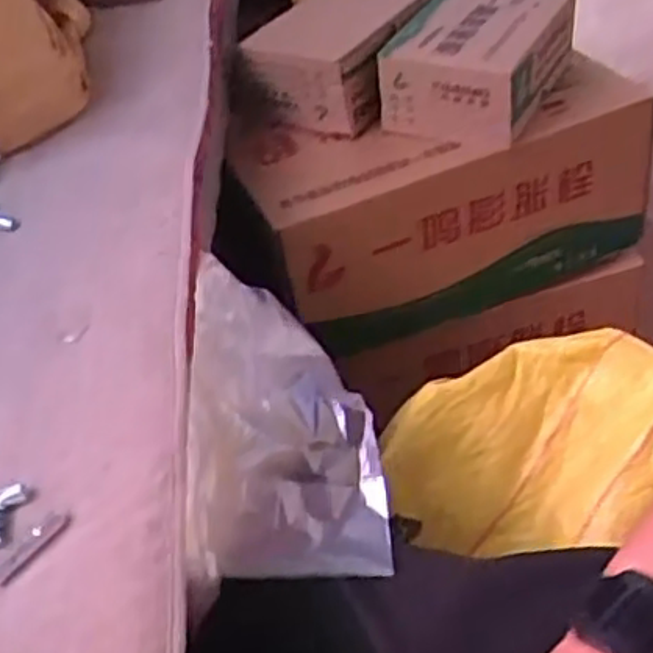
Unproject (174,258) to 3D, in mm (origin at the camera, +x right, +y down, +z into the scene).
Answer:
(-101, -45, 598)

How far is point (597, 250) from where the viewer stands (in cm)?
89.5

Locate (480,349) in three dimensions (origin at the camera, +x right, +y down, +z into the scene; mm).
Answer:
(159, 23, 929)

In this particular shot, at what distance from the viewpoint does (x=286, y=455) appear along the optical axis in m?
0.542

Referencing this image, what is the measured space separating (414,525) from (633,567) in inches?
13.47

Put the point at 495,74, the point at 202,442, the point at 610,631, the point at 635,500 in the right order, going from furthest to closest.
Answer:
the point at 495,74 → the point at 635,500 → the point at 202,442 → the point at 610,631

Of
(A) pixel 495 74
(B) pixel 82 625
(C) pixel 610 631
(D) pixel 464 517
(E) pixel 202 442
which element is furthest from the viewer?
(A) pixel 495 74

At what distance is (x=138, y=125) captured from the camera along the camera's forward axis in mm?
731

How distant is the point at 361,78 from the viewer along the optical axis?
2.649 ft

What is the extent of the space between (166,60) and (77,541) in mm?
479

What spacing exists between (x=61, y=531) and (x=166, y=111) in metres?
0.397

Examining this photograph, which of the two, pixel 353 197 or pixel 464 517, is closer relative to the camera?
pixel 464 517

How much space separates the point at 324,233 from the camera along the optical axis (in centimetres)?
76.8

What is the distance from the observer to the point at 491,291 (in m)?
0.866

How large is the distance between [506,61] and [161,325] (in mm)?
390

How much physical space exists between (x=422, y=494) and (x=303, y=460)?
15.7cm

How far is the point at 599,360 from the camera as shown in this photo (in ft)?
2.088

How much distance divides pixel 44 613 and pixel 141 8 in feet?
2.015

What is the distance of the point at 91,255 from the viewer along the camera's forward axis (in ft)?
2.016

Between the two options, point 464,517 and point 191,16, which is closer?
point 464,517

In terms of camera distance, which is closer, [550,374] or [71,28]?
[550,374]

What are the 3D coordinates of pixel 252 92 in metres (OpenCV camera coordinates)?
(-0.069, -0.216, 0.832)

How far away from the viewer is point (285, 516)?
531 millimetres
